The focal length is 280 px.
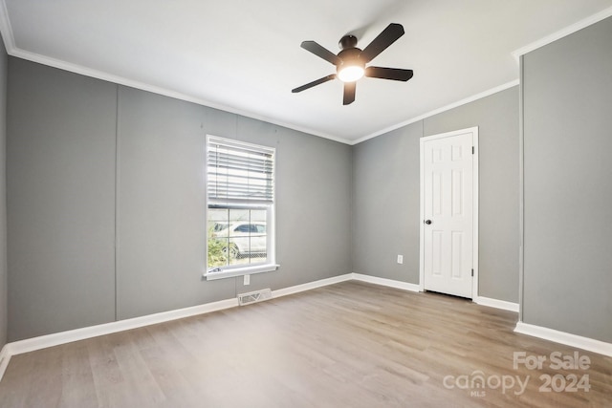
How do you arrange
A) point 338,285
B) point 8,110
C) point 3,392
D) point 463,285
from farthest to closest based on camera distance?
point 338,285 → point 463,285 → point 8,110 → point 3,392

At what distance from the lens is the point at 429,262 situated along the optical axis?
13.4 feet

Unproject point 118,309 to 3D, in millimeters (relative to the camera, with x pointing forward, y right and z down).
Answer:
(2732, -1835, 1027)

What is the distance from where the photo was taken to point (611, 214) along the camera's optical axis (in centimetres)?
226

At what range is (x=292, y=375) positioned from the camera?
6.56ft

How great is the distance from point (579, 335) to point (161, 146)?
433 cm

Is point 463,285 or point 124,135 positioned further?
point 463,285

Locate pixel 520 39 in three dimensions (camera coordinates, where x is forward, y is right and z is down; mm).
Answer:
(2494, 1914, -1466)

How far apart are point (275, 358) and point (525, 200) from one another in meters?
2.73

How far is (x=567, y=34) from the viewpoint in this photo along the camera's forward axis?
2.47 meters

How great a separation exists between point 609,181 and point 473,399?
208 cm

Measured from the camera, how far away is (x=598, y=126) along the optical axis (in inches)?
92.6

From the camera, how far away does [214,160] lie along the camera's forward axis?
3.48 meters

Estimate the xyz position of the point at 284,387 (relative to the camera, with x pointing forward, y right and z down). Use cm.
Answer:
(187, -14, 122)

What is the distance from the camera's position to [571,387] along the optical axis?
1.84 m

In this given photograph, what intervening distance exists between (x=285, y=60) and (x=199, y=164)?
1.56 metres

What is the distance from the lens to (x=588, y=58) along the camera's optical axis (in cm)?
240

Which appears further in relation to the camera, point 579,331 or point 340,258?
point 340,258

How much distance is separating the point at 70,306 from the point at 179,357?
117cm

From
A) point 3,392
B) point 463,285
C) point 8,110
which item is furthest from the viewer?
point 463,285

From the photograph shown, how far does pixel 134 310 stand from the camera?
2.83m

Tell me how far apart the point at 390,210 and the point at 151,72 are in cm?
371

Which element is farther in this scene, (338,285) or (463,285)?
(338,285)
